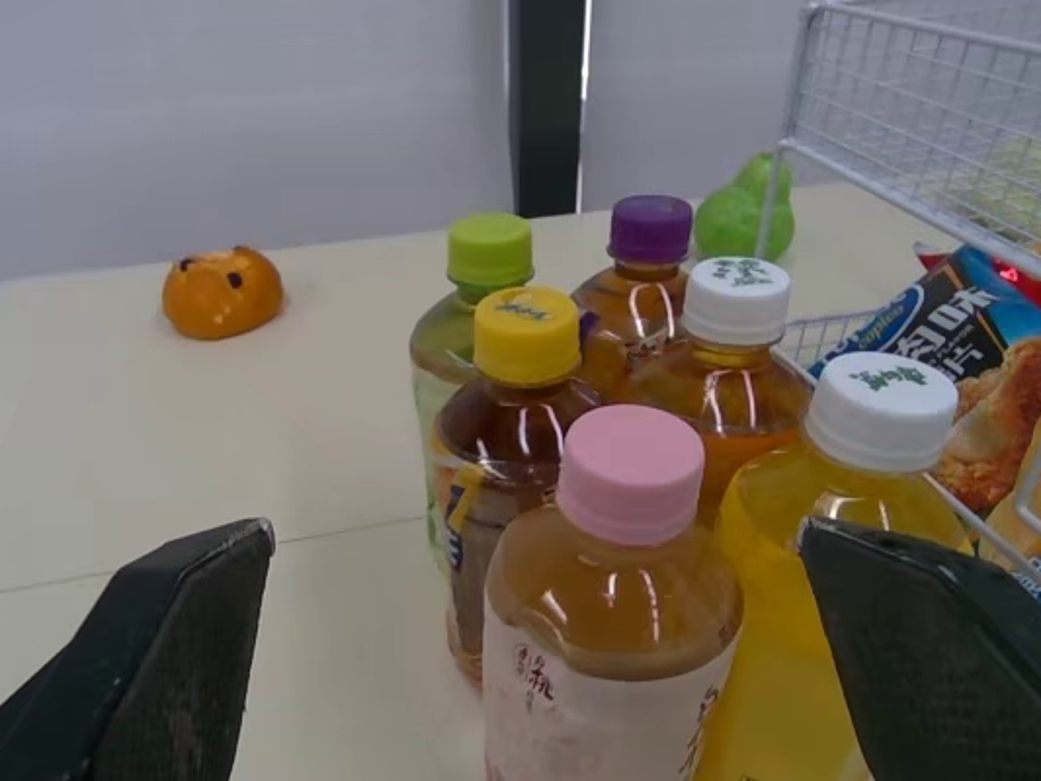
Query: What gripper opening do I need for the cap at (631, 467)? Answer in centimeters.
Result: 2.9 centimeters.
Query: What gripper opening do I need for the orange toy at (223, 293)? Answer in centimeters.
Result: 8.3 centimeters.
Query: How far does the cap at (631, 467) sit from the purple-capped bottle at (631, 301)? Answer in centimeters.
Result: 14.9 centimeters.
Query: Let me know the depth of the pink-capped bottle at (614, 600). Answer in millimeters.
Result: 169 millimeters.
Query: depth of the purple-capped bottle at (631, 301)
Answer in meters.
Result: 0.289 meters.
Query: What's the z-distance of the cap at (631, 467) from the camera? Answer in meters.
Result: 0.157 meters.
